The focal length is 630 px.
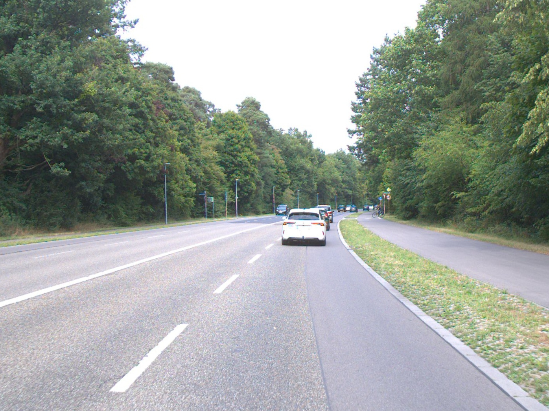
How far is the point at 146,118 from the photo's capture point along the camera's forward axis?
167 ft

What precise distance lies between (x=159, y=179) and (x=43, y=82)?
26092 mm

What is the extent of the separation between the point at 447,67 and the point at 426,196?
942 cm

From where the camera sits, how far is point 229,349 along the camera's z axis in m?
6.71

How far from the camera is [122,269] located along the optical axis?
15223 mm

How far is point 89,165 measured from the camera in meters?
38.1

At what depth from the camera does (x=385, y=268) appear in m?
15.6

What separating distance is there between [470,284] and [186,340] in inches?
255

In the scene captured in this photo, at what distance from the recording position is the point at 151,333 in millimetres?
7554

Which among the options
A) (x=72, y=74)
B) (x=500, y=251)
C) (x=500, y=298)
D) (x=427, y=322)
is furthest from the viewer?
(x=72, y=74)

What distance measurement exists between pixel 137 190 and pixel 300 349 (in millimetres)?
57251

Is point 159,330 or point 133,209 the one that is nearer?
point 159,330

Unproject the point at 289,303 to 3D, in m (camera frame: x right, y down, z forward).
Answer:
(0.24, 1.47, 9.99)

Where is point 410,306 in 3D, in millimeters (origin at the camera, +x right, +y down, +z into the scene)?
(2147, 1518, 9937)

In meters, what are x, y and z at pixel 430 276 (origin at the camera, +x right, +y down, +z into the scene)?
(3.38, 1.47, 13.64)

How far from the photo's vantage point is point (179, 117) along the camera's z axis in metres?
76.5

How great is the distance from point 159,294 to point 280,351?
456 centimetres

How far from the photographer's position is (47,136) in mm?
35044

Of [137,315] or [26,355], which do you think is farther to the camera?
[137,315]

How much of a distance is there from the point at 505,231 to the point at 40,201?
27.0 metres

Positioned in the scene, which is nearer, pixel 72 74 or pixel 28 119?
pixel 72 74

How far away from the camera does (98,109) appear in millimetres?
37393

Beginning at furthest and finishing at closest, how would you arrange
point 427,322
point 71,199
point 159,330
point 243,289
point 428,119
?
point 428,119
point 71,199
point 243,289
point 427,322
point 159,330
